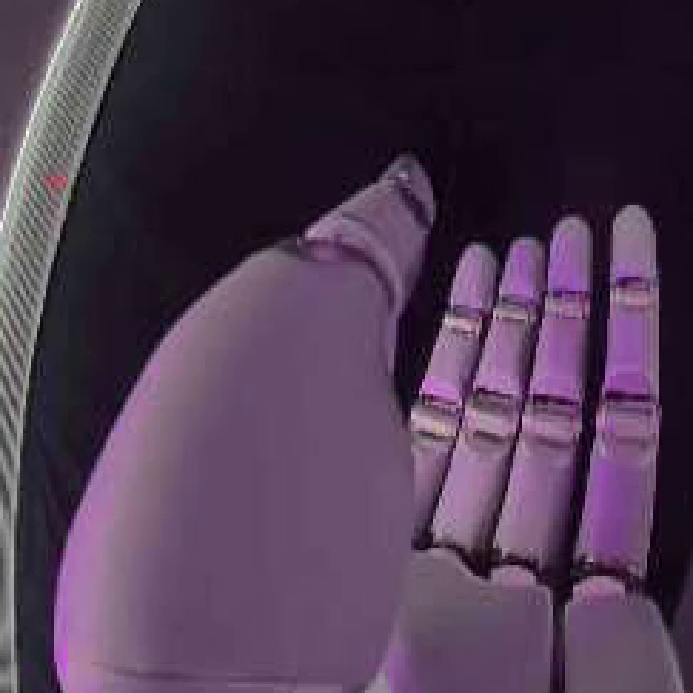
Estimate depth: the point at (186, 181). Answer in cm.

Estimated at 78.9 centimetres.

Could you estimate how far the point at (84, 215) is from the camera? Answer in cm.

It's roughly 100.3 centimetres from the lens.

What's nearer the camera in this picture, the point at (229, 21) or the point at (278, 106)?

The point at (278, 106).

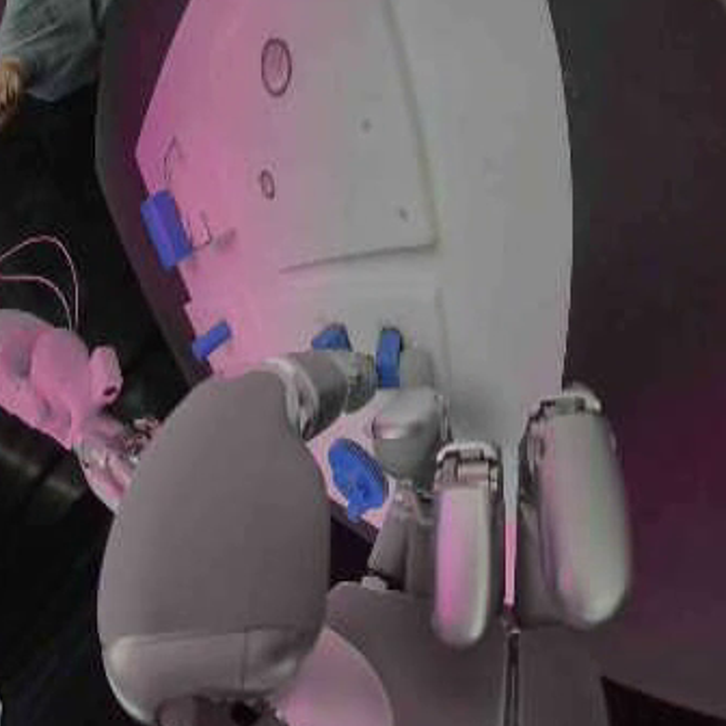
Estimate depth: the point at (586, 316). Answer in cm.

Estimated at 9.0 centimetres.

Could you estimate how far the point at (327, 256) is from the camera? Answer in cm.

It's roughly 14.7 centimetres from the lens.

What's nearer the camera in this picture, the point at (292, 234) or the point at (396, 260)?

The point at (396, 260).

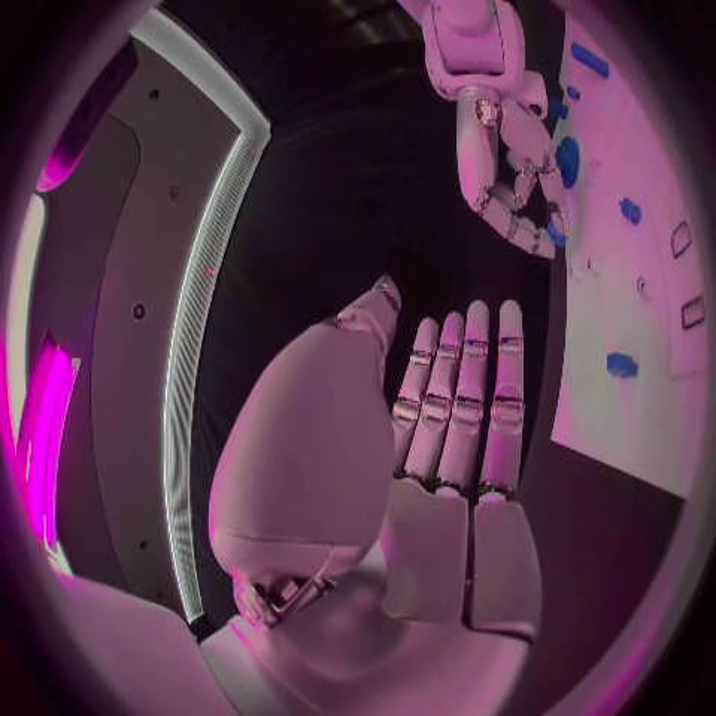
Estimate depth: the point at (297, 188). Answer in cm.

Estimated at 85.8 centimetres.

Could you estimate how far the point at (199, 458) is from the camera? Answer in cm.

It's roughly 101.8 centimetres from the lens.

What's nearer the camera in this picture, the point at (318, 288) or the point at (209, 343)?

The point at (318, 288).

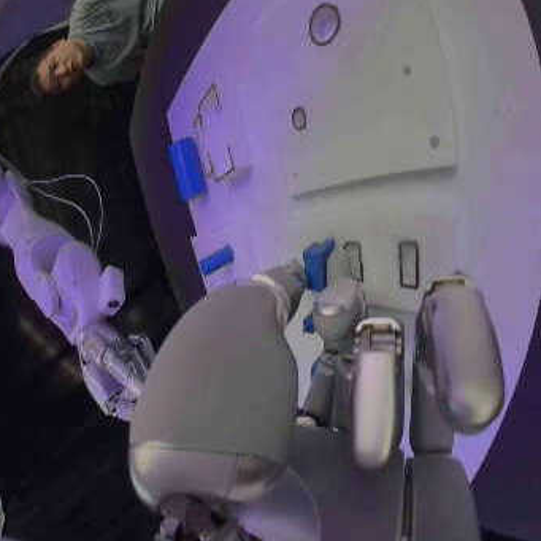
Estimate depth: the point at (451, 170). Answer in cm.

Estimated at 8.1 centimetres.

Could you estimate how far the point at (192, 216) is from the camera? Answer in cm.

It's roughly 29.7 centimetres from the lens.

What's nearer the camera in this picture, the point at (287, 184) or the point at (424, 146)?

The point at (424, 146).

